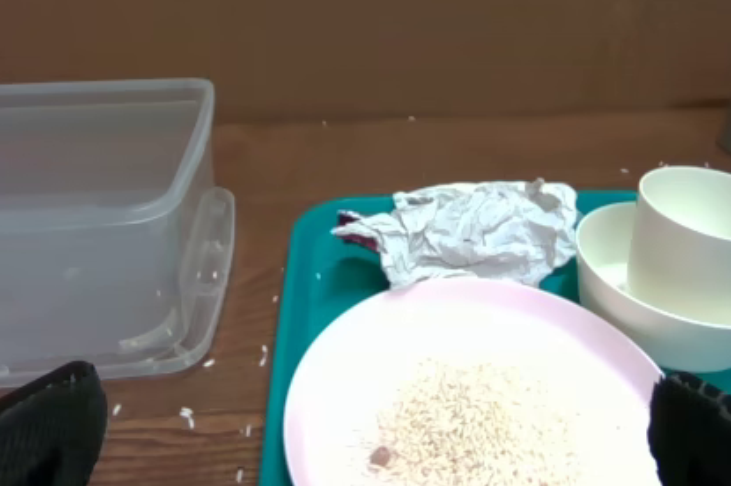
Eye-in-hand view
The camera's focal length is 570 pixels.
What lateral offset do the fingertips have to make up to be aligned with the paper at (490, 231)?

Right 6.8 cm

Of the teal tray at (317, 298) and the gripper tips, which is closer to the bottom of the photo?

The gripper tips

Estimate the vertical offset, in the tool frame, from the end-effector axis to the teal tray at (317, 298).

Down 14.8 cm

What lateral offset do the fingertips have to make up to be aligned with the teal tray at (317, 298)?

Left 3.9 cm

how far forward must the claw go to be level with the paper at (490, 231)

23.5 cm

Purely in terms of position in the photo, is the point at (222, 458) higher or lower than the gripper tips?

Lower

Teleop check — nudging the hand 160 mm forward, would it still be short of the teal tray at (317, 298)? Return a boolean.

True

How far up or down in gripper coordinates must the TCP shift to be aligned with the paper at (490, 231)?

Down 10.5 cm

